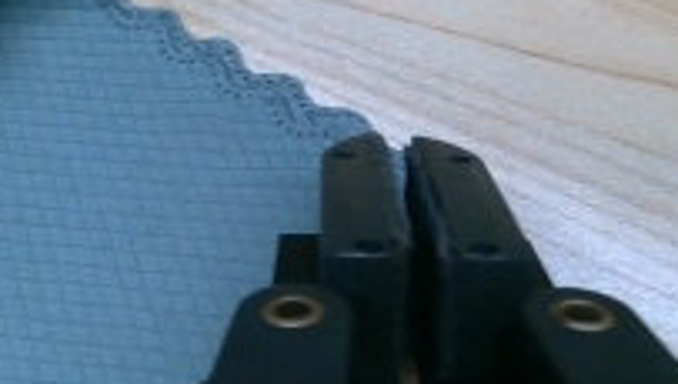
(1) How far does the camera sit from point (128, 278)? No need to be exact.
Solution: Looks like 10 cm.
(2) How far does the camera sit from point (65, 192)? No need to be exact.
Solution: Looks like 10 cm.
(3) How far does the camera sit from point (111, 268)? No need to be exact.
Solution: Looks like 10 cm.
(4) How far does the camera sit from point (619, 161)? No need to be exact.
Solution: Looks like 12 cm.
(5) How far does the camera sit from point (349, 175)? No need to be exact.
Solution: Looks like 9 cm.
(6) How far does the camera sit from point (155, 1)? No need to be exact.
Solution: Looks like 14 cm.
